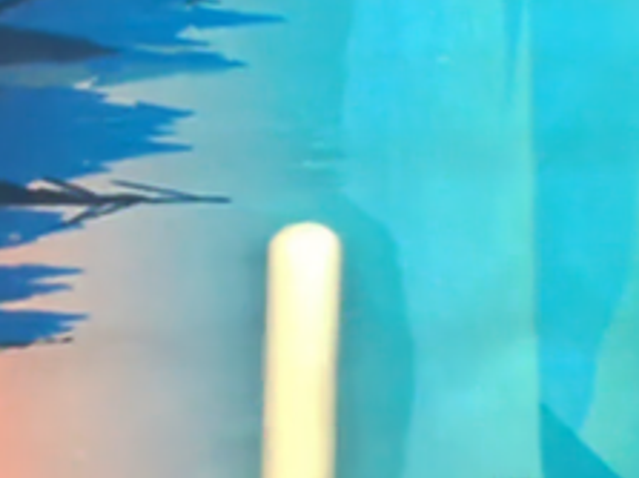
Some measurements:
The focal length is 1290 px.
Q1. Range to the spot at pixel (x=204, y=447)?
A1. About 278mm.

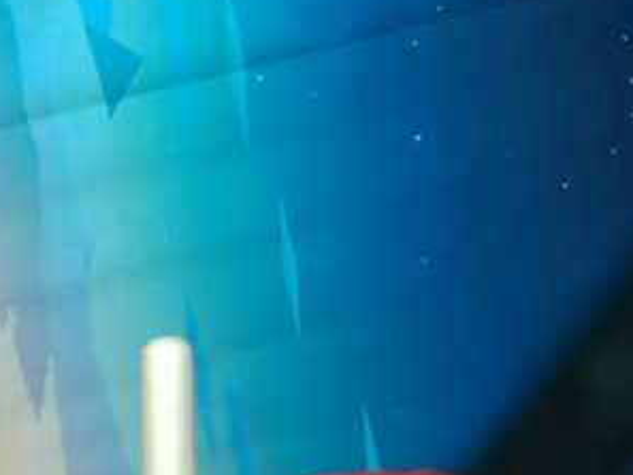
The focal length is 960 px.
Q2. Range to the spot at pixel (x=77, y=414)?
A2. About 382mm.

